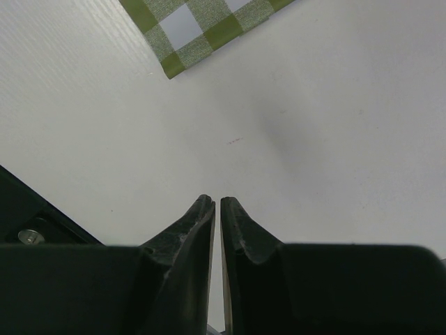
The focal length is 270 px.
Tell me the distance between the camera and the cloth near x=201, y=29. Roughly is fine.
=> Roughly 194 millimetres from the viewpoint.
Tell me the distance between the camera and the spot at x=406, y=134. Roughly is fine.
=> Roughly 254 millimetres from the viewpoint.
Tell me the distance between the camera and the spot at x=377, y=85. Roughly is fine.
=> Roughly 228 millimetres from the viewpoint.
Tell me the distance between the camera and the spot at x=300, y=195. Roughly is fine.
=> Roughly 294 millimetres from the viewpoint.
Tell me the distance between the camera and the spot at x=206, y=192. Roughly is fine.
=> Roughly 290 millimetres from the viewpoint.
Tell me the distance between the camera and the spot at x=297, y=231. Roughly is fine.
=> Roughly 325 millimetres from the viewpoint.
